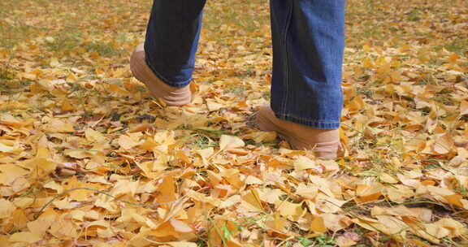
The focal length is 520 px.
Could you tell me how far apart pixel column 374, row 192 and the tan suede boot at column 301, row 134 really are?
approx. 31 centimetres
How much farther than pixel column 374, row 192 is the tan suede boot at column 301, row 134 from the camera?
approx. 23 centimetres
How far is the jeans hem at column 309, row 122 from where the picture was taken?
approx. 144 centimetres
